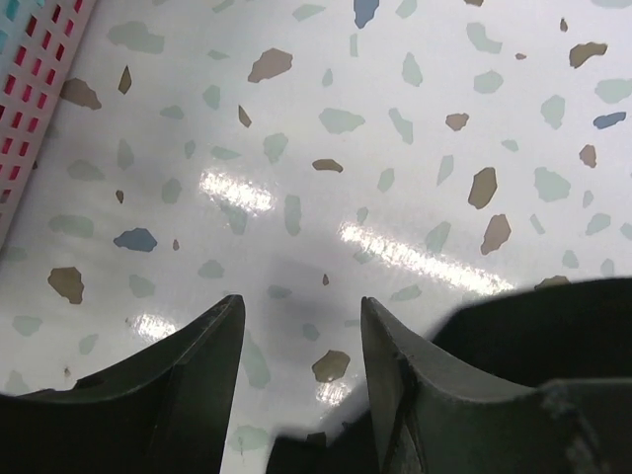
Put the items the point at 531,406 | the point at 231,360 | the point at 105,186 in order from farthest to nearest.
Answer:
the point at 105,186 → the point at 231,360 → the point at 531,406

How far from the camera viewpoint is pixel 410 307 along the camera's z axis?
7.29 inches

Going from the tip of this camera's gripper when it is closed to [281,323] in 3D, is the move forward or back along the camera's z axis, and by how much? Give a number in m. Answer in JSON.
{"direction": "forward", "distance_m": 0.036}

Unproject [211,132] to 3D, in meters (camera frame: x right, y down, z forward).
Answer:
(-0.052, -0.050, 0.179)

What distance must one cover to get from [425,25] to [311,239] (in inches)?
4.51

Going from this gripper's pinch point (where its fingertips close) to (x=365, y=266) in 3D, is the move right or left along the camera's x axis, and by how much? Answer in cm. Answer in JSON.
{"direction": "right", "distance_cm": 2.9}

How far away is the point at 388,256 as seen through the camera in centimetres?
18.4

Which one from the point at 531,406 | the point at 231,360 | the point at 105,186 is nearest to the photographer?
the point at 531,406

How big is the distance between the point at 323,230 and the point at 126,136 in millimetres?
102

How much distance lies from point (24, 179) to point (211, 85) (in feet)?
0.301

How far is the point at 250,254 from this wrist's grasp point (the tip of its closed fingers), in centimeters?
4.6

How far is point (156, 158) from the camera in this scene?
0.179 meters

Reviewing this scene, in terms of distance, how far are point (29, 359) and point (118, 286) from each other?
5.5 centimetres

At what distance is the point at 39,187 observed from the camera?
178 millimetres

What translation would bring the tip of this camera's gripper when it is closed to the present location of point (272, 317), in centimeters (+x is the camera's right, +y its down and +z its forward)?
(-1.6, 1.2, 3.5)

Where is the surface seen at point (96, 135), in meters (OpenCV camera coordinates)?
(-0.106, -0.049, 0.178)

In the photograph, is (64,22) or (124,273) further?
(124,273)

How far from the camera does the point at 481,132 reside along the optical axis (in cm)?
18.3

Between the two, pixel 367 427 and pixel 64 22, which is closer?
pixel 64 22

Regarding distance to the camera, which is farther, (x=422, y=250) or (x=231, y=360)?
(x=422, y=250)

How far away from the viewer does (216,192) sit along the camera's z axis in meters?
0.181

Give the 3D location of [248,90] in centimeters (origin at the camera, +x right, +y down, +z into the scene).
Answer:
(-3.5, -7.0, 17.9)

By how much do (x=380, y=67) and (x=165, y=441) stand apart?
171mm

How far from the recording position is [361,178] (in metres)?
0.182

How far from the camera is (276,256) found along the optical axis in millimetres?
183

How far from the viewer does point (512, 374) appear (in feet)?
0.610

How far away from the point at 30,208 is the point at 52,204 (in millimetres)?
11
